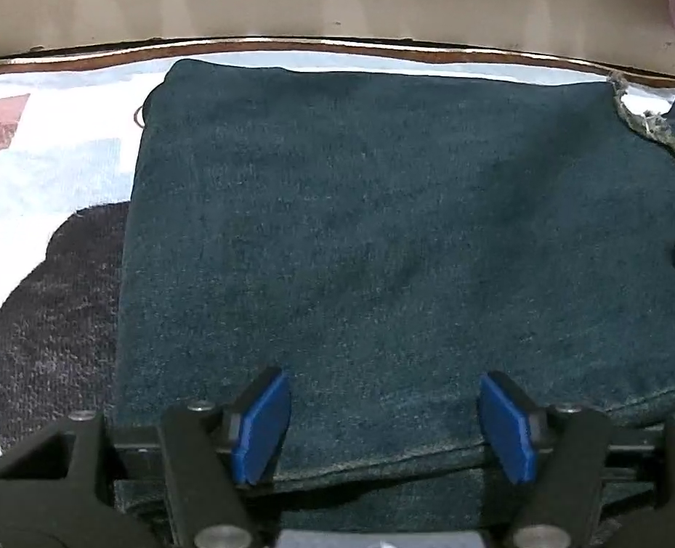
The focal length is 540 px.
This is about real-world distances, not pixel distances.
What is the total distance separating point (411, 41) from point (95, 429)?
16.09 inches

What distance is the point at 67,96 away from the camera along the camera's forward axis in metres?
0.31

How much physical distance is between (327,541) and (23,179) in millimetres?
267

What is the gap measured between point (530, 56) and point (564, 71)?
0.03 m

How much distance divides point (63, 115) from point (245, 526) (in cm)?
30.8

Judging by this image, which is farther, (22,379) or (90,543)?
(22,379)

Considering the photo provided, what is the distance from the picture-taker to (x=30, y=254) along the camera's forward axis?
0.726 ft

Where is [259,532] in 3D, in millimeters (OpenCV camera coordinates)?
(-11, 34, 66)

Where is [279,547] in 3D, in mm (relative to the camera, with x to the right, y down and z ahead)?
(-8, 35, 63)

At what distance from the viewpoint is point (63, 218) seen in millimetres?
238

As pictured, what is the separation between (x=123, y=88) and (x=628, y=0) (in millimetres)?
440

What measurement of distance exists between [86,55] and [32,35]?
5.2 centimetres

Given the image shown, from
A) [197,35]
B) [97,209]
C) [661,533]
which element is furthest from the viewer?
[197,35]

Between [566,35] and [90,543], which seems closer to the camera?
[90,543]

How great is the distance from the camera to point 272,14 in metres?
0.38

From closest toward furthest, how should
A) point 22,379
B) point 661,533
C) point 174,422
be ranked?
point 661,533
point 174,422
point 22,379

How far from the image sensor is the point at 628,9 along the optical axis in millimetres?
418

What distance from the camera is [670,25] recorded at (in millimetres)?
433

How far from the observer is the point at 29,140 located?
0.911 ft

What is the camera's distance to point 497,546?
6.2 centimetres

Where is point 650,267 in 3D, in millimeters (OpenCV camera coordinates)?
(134, -3, 207)

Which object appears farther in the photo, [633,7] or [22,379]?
[633,7]

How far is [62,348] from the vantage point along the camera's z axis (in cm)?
19.0
